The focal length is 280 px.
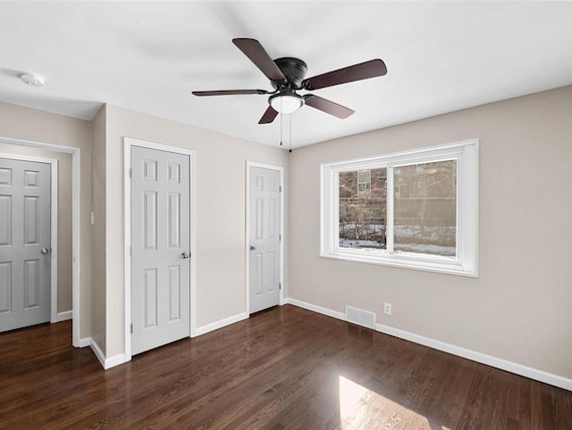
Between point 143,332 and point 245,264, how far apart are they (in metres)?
1.45

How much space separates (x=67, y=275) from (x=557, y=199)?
17.4 feet

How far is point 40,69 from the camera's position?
1.90 meters

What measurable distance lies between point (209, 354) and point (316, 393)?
115 centimetres

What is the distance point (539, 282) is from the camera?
8.01ft

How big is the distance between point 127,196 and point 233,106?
4.41ft

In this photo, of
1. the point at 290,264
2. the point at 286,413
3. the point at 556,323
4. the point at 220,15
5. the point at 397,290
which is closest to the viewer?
the point at 220,15

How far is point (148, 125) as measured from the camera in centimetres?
279

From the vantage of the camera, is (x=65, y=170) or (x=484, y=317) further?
(x=65, y=170)

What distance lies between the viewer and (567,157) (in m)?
2.33

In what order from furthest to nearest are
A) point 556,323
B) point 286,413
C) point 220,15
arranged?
point 556,323 > point 286,413 > point 220,15

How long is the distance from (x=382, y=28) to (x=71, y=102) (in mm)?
2630

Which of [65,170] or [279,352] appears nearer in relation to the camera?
[279,352]

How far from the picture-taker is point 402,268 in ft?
10.5

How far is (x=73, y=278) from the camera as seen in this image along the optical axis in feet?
9.32

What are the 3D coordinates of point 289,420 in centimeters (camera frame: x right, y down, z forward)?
(2, 141, 192)

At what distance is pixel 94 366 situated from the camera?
250 cm

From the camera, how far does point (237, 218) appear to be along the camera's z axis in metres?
3.66

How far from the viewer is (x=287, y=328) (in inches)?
136

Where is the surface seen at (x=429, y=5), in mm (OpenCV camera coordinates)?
(709, -1038, 1415)

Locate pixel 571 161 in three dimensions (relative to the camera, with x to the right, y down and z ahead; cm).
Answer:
(225, -42, 231)

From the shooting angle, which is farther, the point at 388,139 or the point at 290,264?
the point at 290,264

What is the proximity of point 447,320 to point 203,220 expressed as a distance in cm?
284
